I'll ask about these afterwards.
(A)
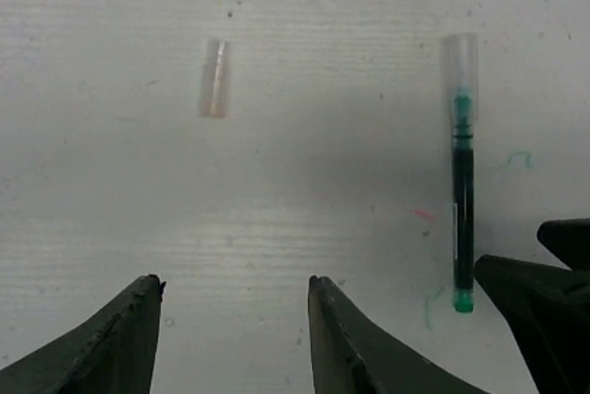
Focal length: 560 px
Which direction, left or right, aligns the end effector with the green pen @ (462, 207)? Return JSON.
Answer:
{"estimate": "right"}
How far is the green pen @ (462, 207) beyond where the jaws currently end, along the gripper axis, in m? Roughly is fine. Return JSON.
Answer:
{"estimate_m": 0.10}
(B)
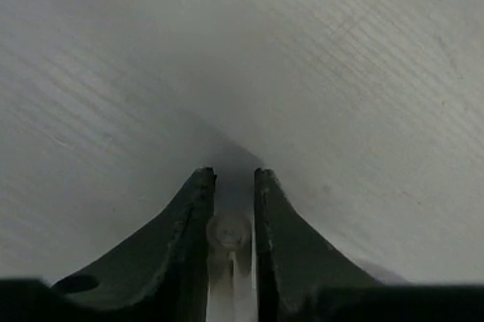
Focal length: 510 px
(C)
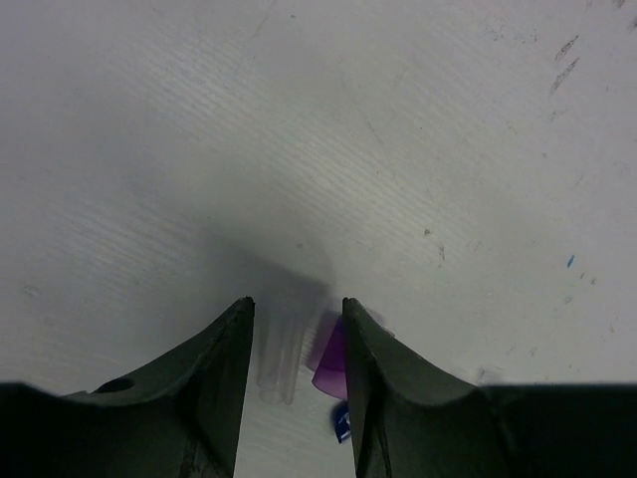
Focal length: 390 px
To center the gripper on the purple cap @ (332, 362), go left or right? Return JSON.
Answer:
{"estimate": "right"}
